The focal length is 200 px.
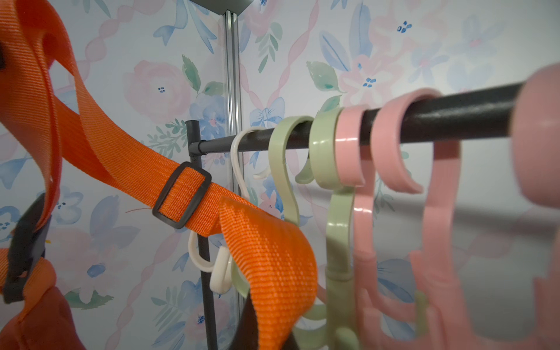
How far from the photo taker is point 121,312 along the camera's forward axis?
1.545 feet

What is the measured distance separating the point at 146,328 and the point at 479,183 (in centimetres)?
72.8

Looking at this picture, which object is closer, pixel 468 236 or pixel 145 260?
pixel 468 236

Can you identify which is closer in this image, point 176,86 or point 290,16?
point 290,16

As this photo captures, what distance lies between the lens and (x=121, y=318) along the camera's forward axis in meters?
0.47

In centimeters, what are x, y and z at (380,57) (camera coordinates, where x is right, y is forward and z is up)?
(17.7, 30.6, 17.2)

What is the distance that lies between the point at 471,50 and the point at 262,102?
0.39 metres

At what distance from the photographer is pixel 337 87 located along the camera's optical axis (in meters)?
0.36

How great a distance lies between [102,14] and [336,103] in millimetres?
502

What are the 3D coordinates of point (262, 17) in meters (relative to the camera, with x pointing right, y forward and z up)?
(-0.013, 0.496, 0.374)

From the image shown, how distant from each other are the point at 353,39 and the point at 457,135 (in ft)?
1.11

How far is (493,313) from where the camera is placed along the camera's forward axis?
23.1cm

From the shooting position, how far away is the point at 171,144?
511mm

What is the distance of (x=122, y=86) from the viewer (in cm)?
43.4

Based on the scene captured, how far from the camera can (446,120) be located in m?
0.07

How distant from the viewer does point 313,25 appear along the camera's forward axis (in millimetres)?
389

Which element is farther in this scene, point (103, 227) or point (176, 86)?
point (176, 86)
